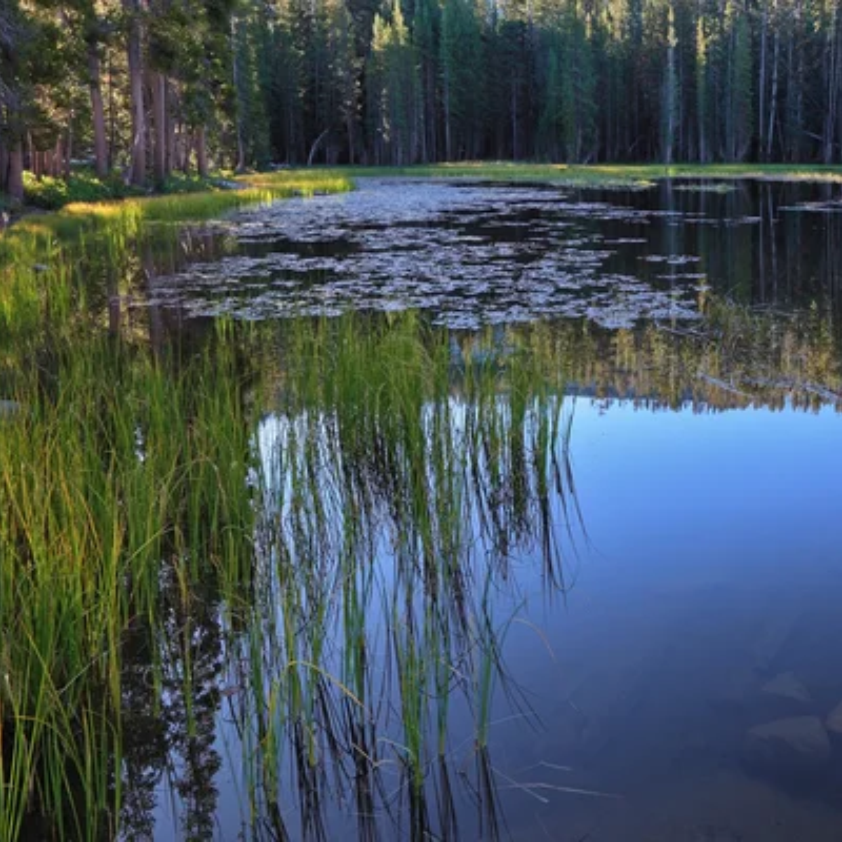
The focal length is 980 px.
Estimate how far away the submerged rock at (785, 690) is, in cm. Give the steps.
Opposite edges: (760, 687), (811, 701)
True span: about 21.5 cm
Apparent span = sqrt((811 - 760)^2 + (701 - 687)^2) = 53 px
Distance = focal length * true span / apparent span = 980 * 21.5 / 53 = 397.5 cm
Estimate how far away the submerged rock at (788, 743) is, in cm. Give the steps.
Opposite edges: (746, 744), (830, 744)
True span: about 31.4 cm
Apparent span = 830 - 746 = 84 px
Distance = focal length * true span / apparent span = 980 * 31.4 / 84 = 366.3 cm
